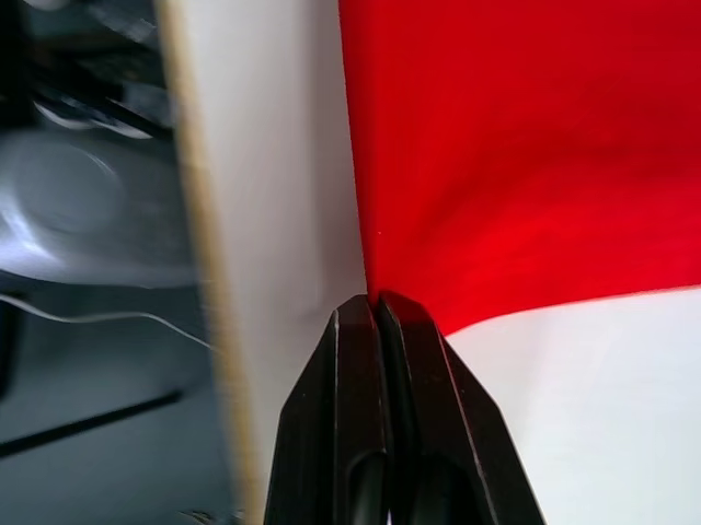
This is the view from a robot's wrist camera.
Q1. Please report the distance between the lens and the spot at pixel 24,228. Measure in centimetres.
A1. About 27.4 centimetres.

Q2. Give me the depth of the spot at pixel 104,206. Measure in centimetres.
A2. About 28.8 centimetres.

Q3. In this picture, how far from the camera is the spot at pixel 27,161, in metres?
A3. About 0.274 metres.

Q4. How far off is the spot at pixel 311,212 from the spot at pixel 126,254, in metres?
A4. About 0.231 metres.

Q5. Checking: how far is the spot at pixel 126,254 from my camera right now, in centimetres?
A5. About 29.9 centimetres.

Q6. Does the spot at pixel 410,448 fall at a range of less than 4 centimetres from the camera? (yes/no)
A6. No.

